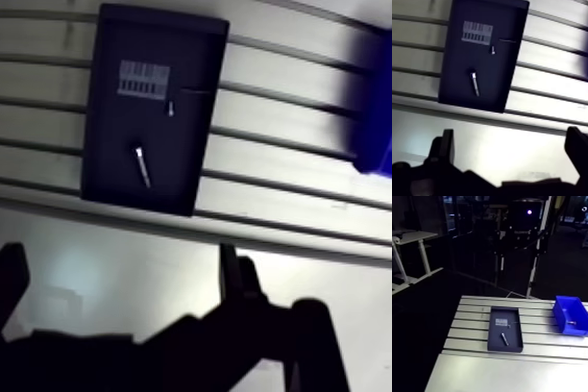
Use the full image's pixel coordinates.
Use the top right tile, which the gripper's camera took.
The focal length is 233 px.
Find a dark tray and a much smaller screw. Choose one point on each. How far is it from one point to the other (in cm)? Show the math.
Dark tray: at (457, 69), depth ≈ 42.3 cm
Much smaller screw: at (493, 49), depth ≈ 40.1 cm
Difference in the image plane ≈ 7.3 cm
Depth difference = 42.3 - 40.1 = 2.2 cm
Total distance = √(difference in the image plane² + depth difference²) = √(7.3² + 2.2²) = 7.6 cm
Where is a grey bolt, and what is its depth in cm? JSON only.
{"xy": [475, 81], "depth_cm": 42.1}
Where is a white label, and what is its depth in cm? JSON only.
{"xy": [478, 32], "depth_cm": 39.2}
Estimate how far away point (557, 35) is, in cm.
39.7
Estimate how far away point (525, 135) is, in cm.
47.6
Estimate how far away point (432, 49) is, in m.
0.418
